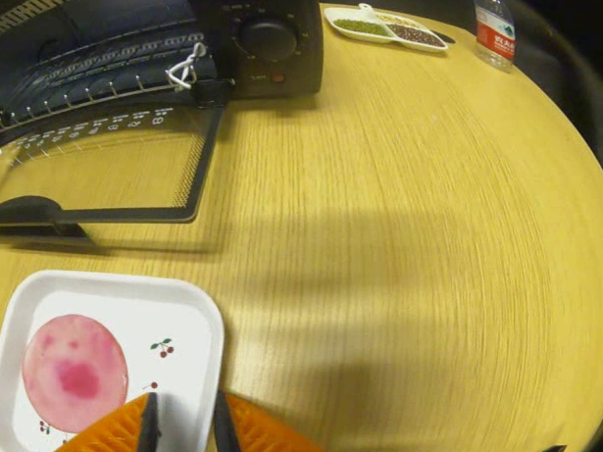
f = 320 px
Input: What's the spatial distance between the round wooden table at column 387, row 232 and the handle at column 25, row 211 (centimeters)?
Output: 22.9
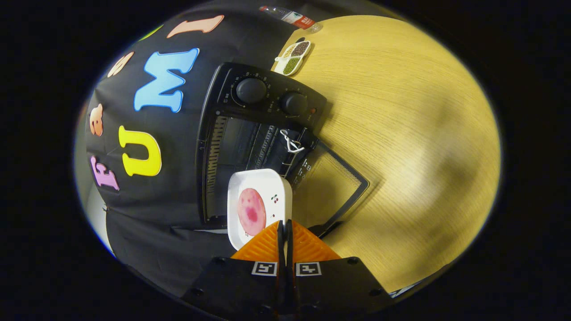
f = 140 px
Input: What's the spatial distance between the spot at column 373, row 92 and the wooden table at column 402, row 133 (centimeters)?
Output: 8.8
